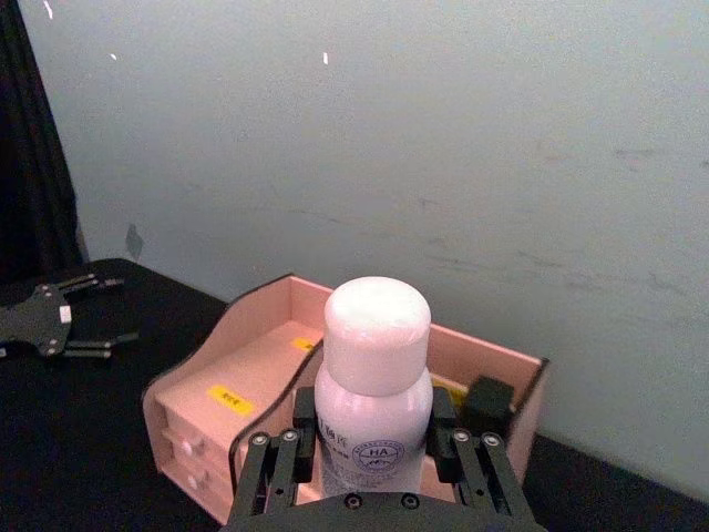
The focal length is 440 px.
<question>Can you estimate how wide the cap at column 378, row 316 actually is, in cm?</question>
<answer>In reality, the cap at column 378, row 316 is 3.0 centimetres wide.</answer>
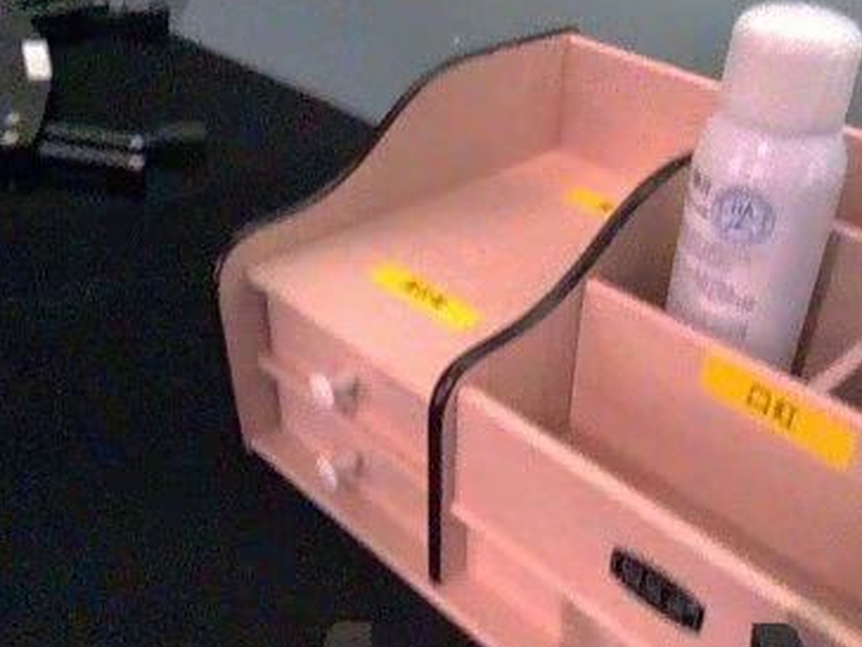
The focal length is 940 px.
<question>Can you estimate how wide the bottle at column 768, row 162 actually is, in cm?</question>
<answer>In reality, the bottle at column 768, row 162 is 4.2 centimetres wide.</answer>
